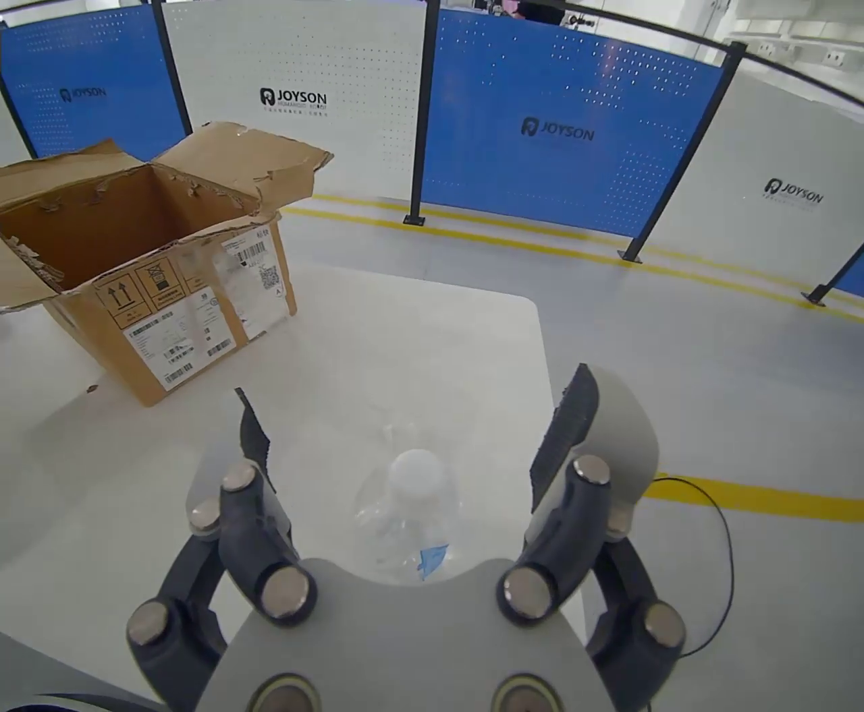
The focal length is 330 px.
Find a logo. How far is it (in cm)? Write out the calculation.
Position in the image: (529, 125)
Edge pixels: (522, 126), (594, 131)
Size in pixels = sqrt((594 - 522)**2 + (131 - 126)**2) = 72 px
True size ~ 37.4 cm
Depth = focal length * true size / size in pixels = 330 * 37.4 / 72 = 171.4 cm
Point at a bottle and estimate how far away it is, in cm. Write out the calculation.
Position in the image: (421, 532)
Edge pixels: (355, 516), (458, 516)
Size in pixels = 458 - 355 = 103 px
True size ~ 9.9 cm
Depth = focal length * true size / size in pixels = 330 * 9.9 / 103 = 31.7 cm
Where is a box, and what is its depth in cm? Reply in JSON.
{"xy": [160, 263], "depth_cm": 29.5}
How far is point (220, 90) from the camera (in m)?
1.691
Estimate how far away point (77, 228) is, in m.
0.442
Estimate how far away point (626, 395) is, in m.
0.084
